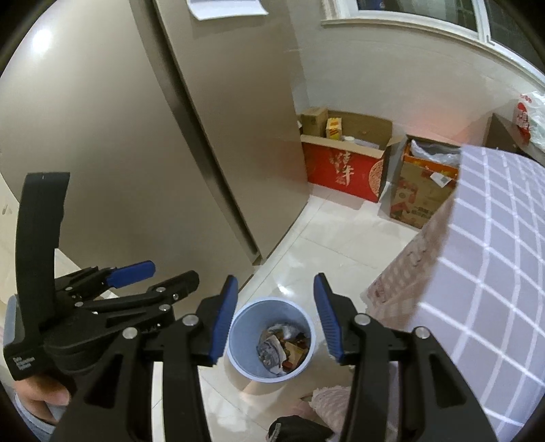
the point at (x=326, y=76) distance to camera = 0.86 m
distance camera to the red box @ (x=344, y=170) = 1.01 m
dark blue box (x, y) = not in frame
estimated 3D distance, the point at (x=449, y=290) to the point at (x=436, y=262) = 0.02 m
open cardboard box (x, y) = (x=422, y=194)
the tall beige fridge @ (x=204, y=153) distance to camera = 0.54 m
